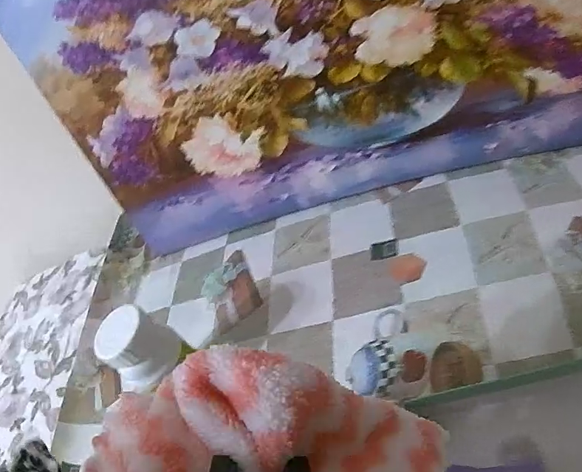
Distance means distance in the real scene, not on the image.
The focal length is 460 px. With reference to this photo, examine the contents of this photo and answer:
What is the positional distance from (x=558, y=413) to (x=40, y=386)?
573mm

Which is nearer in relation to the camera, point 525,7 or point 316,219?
point 525,7

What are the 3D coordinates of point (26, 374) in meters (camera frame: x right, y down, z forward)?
(-0.372, 0.178, 0.538)

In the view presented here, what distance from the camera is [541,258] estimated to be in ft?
1.074

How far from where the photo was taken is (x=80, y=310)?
0.572 metres

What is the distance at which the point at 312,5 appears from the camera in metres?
0.373

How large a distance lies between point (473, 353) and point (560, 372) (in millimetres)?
70

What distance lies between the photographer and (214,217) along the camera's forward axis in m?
0.514

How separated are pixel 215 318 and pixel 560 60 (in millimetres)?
428

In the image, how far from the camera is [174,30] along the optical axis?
0.398 m

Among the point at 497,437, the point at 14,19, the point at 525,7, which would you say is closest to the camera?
the point at 497,437

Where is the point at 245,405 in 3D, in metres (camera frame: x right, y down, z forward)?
(-0.012, 0.046, 0.117)

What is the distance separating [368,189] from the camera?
0.467 metres

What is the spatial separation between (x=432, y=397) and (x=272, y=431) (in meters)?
0.187

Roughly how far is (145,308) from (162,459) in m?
0.416

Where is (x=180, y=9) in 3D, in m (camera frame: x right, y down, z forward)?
(-0.096, -0.221, 0.386)

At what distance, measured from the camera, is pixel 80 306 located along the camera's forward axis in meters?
0.578

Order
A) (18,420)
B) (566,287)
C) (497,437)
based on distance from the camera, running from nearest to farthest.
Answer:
1. (497,437)
2. (566,287)
3. (18,420)

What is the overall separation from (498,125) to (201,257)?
0.354 m

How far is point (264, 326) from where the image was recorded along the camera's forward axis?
0.406 m

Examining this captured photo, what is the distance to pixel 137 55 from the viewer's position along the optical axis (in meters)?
0.416

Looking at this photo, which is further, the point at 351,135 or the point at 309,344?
the point at 351,135
